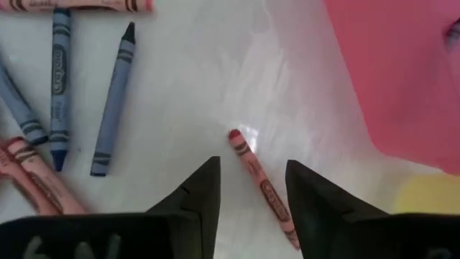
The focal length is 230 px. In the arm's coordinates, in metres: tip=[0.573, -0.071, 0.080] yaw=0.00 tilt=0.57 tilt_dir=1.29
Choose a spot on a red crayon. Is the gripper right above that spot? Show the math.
Red crayon: pixel (241, 147)
Spot straight below the gripper: (237, 170)
Offset right in the image ≈ 0.001 m
Offset up in the image ≈ 0.014 m
Image right, in the arm's axes = (cos(yaw), sin(yaw)) = (cos(0.00), sin(0.00)) = (1.000, 0.000)
Image up, in the arm's axes = (-sin(yaw), cos(yaw)) = (0.000, 1.000)
Move = offset right × image right + offset up × image up = 0.001 × (1.000, 0.000) + 0.014 × (0.000, 1.000) = (0.001, 0.014) m
Target = tip + move = (0.573, -0.071) + (0.001, 0.014) = (0.574, -0.057) m
Distance to move = √(0.001² + 0.014²) = 0.014 m
Lined up (within 0.02 m)? 0.014 < 0.02, so yes
